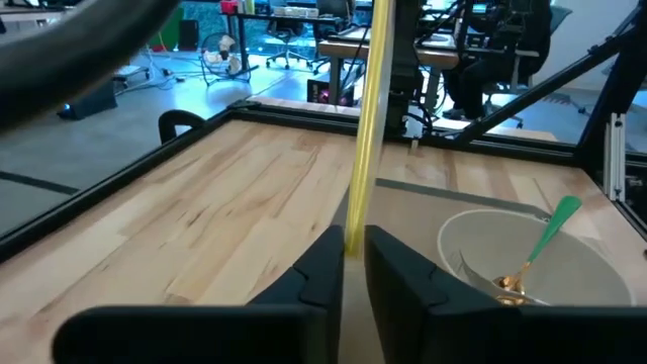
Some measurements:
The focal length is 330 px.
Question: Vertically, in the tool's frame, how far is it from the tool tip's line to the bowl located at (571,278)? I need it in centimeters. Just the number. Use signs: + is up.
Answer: -12.8

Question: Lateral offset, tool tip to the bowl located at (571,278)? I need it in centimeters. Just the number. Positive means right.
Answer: 21.7

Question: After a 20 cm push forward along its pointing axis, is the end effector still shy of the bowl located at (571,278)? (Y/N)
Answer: N

